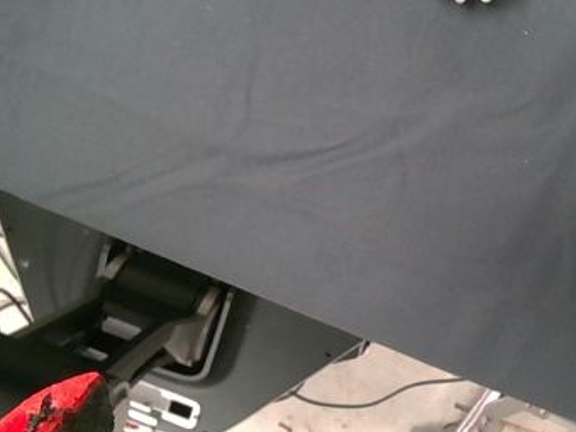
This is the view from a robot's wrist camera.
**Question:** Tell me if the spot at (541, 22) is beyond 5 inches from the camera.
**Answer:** yes

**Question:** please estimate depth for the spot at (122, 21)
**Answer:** 12.2 inches

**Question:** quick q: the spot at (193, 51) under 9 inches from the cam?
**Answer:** no

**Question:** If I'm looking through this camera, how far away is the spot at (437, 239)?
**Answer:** 12.2 inches

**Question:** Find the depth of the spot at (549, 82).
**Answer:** 10.7 inches

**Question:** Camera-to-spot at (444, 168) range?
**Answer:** 11.7 inches

